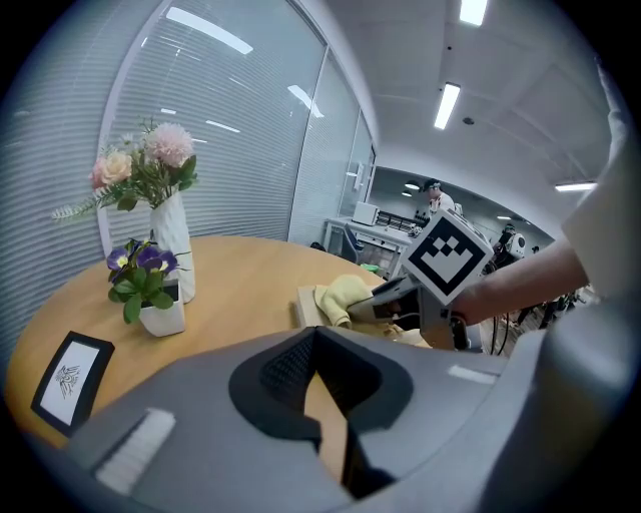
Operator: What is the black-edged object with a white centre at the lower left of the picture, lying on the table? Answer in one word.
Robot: Frame
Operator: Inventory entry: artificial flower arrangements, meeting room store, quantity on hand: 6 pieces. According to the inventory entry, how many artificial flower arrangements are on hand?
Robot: 6 pieces
Operator: How far back from the lens is pixel (208, 293) (cm)? Just the number.
Robot: 27.9
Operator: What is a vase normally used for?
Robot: It is used to hold and display flowers.
Operator: In terms of depth, which comes first from the camera: pixel (373, 166) or pixel (295, 163)?
Robot: pixel (295, 163)
Operator: Determine whether pixel (229, 260) is positioned farther from the camera than the yellow cloth near (343, 298). Return a boolean.
Robot: true
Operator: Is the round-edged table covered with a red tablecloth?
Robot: No, it's bare.
